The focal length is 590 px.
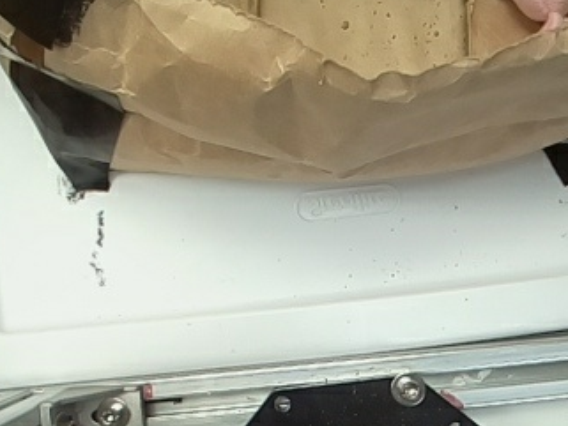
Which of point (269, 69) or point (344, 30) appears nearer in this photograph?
point (269, 69)

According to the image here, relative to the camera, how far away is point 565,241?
0.289 meters

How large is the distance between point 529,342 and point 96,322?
22.0 cm

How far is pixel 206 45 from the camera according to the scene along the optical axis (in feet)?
0.555

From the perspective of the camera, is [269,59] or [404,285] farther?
[404,285]

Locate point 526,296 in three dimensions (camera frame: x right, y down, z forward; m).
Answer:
(0.121, 0.040, 0.285)

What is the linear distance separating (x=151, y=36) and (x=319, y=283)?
0.510 ft

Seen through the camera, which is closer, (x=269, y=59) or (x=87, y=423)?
(x=269, y=59)

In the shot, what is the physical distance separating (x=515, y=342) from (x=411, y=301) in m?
0.057

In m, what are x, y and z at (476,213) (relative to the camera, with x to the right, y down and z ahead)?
(0.096, -0.001, 0.293)

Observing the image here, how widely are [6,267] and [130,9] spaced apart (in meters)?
0.185

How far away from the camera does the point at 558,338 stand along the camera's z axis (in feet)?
0.936

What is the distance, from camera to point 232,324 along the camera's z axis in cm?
29.0

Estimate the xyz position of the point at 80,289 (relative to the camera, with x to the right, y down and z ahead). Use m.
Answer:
(-0.105, 0.038, 0.297)

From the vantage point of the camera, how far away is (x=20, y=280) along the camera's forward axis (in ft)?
0.984

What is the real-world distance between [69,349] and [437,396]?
0.187 meters

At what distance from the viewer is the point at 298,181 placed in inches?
11.78

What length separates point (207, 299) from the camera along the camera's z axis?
29.3 centimetres

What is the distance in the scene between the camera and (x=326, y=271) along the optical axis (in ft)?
0.960

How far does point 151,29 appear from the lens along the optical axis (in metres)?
0.173

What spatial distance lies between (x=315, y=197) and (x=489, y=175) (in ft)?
0.287
